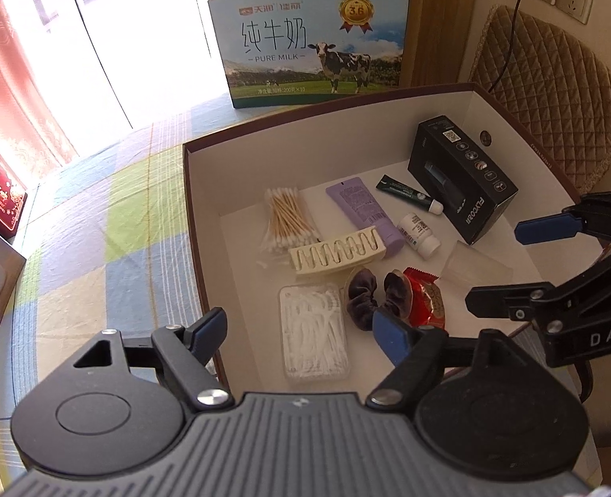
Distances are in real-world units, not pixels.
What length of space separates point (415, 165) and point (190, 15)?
56.36 inches

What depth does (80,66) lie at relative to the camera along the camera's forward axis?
35.65 inches

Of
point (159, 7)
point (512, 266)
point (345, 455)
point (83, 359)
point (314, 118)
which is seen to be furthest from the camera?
point (159, 7)

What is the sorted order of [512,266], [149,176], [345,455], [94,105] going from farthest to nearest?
[94,105] → [149,176] → [512,266] → [345,455]

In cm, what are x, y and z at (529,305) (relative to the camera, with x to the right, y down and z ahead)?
(11.2, 2.9, 11.4)

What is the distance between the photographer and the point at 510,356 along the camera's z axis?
7.3cm

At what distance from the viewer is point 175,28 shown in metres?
1.06

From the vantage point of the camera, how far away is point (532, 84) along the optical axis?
43.9cm

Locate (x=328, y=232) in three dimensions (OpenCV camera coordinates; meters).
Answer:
(0.026, -0.018, 0.327)

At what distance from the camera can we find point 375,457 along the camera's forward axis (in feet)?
0.14

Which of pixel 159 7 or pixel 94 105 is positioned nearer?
pixel 159 7

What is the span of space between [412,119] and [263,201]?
7.99 inches

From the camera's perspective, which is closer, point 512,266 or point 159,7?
point 512,266

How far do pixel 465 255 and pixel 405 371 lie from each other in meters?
0.25

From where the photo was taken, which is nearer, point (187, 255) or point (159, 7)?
point (187, 255)

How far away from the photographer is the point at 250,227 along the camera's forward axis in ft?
1.10

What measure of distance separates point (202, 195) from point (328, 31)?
0.29m

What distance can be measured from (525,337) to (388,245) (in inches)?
7.52

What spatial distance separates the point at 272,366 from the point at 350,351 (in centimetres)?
7.3

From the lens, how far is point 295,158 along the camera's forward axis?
307mm

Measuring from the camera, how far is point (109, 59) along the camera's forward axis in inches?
39.33

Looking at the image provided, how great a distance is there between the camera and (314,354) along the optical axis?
244 millimetres

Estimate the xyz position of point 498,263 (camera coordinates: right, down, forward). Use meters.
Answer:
(0.208, 0.018, 0.270)
